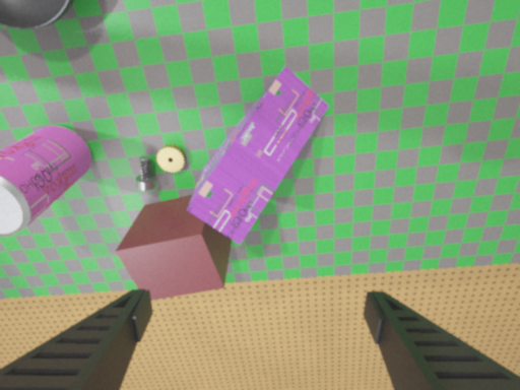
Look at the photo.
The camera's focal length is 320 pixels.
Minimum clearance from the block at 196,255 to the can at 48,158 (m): 0.08 metres
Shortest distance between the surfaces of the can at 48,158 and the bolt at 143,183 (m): 0.05 metres
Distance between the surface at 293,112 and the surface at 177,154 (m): 0.14 metres
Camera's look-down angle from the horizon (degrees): 60°
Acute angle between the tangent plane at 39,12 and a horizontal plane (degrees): 39°
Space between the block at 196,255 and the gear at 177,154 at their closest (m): 0.04 metres
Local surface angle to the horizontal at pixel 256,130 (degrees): 34°
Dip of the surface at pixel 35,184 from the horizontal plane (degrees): 90°
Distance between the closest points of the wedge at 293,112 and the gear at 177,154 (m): 0.02 metres
